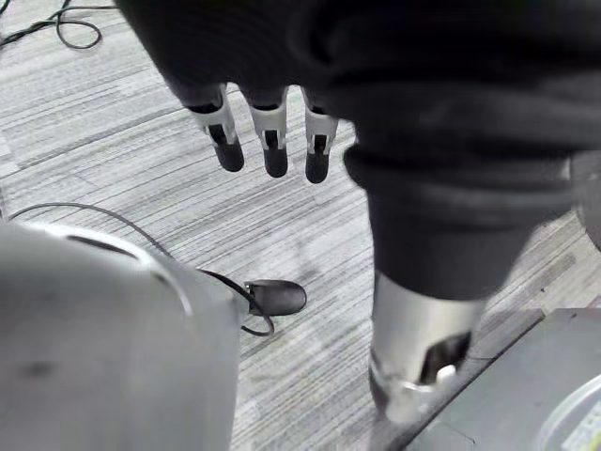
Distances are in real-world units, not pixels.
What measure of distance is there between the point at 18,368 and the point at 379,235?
0.406 ft

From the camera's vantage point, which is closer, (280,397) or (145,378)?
(145,378)

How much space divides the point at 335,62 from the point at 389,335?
0.08 metres

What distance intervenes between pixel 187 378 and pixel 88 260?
0.258 feet

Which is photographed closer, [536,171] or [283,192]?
[536,171]

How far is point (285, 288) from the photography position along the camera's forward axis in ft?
1.70

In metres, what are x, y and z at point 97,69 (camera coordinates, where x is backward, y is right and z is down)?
(-0.545, -0.406, -0.319)

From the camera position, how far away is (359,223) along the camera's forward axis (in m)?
0.59

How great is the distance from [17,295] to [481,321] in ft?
2.23

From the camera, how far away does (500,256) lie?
0.177ft

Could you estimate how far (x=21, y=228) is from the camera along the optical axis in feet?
0.41

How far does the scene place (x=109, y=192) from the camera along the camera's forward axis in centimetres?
50.1

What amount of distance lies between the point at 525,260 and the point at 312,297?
49.1cm

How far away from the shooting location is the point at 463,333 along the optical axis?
0.08 metres

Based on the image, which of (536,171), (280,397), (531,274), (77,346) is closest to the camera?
(536,171)

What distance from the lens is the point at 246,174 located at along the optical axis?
22.34 inches

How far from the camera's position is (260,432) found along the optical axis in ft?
1.52

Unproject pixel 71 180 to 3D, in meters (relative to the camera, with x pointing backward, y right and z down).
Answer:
(-0.491, -0.409, -0.093)

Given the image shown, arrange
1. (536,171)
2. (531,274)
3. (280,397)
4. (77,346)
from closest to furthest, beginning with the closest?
(536,171)
(77,346)
(280,397)
(531,274)

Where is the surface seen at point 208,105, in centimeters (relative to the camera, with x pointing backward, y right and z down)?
(-11.9, -4.1, -5.4)

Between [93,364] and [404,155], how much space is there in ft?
0.45

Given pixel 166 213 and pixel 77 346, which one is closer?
pixel 77 346

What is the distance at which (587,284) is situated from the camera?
650 mm
